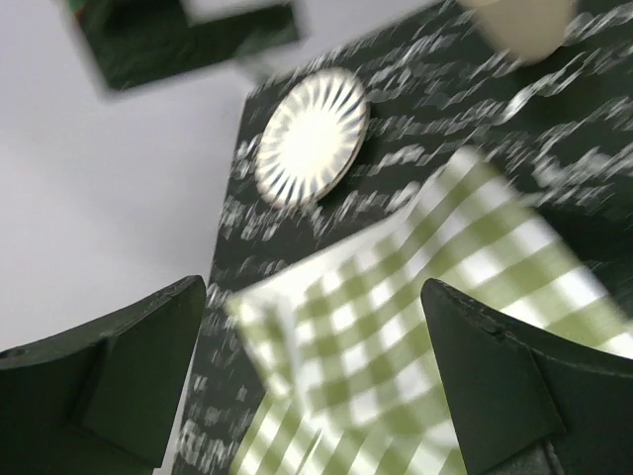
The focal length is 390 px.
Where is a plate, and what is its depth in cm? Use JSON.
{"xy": [313, 138], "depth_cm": 54.8}
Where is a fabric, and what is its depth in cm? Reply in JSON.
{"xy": [341, 350], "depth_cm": 38.8}
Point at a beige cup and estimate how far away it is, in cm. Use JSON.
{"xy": [526, 29], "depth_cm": 32.8}
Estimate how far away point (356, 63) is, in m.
0.541
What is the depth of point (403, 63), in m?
0.482
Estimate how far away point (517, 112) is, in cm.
36.7
